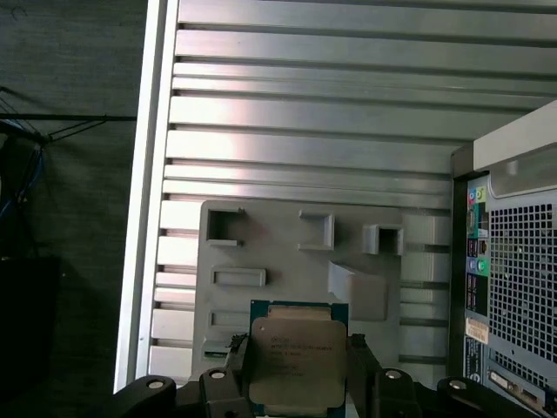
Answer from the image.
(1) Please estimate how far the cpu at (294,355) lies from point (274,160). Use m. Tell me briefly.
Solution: Approximately 0.262 m.
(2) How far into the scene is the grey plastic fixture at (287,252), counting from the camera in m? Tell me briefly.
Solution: 0.371 m or so.
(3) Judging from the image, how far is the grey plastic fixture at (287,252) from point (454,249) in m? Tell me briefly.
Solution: Best guess: 0.173 m.
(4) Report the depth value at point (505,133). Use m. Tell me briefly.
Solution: Somewhere near 0.278 m.
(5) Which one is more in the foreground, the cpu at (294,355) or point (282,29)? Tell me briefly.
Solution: Closer: the cpu at (294,355)
